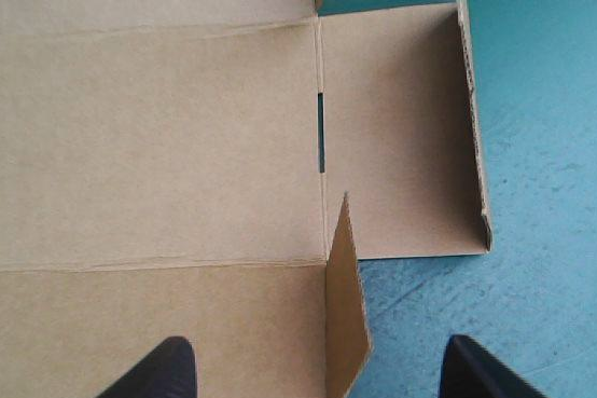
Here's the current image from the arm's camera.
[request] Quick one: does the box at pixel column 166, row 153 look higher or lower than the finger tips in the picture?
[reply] higher
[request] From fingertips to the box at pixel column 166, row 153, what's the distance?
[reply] around 10.7 inches
